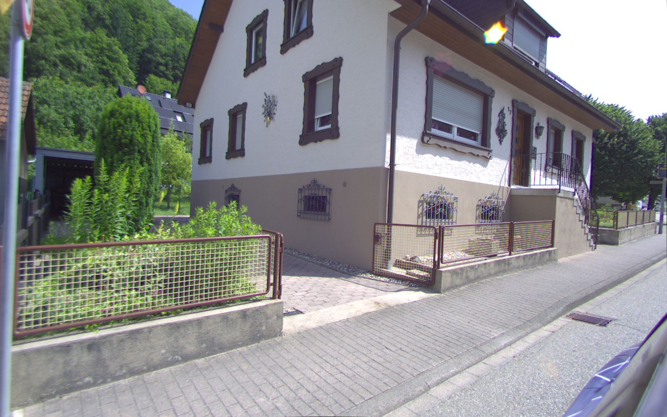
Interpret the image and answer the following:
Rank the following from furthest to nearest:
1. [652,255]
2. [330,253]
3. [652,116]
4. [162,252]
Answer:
[652,116] > [652,255] > [330,253] > [162,252]

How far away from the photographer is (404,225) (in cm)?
662

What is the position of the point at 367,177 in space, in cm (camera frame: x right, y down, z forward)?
(72, -49, 651)

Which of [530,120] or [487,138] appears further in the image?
[530,120]

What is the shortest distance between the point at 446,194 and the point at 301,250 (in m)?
3.47

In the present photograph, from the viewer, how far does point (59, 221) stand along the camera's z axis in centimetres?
410

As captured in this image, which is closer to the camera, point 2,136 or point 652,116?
point 2,136

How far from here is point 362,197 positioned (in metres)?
6.59

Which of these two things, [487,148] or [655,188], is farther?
[655,188]

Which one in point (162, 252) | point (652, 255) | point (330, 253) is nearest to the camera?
point (162, 252)

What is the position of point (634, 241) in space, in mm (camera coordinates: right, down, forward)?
(11654, 1354, 13173)

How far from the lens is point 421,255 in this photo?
21.2 feet

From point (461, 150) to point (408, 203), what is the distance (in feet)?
6.95

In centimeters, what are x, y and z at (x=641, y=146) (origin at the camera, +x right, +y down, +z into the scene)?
(2359, -425, 2608)

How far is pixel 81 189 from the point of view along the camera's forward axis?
4.06 meters

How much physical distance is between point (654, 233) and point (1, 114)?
1035 inches

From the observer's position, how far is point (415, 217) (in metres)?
6.80

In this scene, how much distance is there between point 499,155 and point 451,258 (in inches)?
152

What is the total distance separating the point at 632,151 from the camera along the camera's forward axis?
26222mm

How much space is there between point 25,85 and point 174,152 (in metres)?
22.5

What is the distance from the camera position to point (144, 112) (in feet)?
15.5

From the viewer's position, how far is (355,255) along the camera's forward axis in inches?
263

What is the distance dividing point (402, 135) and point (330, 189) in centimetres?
182
